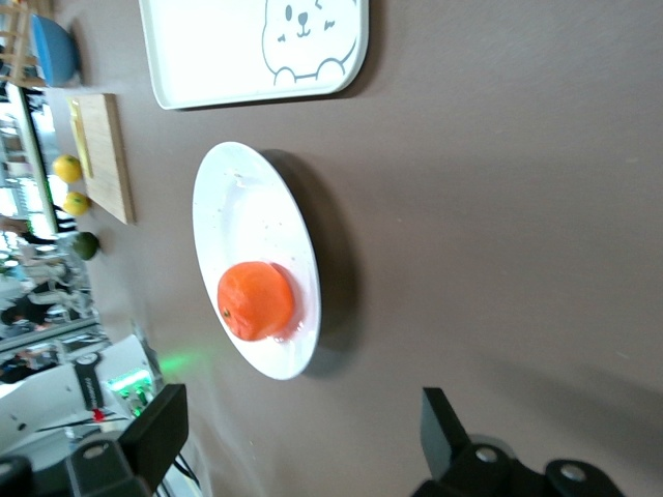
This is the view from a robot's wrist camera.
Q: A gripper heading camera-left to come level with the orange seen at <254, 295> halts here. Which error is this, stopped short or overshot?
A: stopped short
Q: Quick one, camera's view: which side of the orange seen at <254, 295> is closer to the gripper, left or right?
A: right
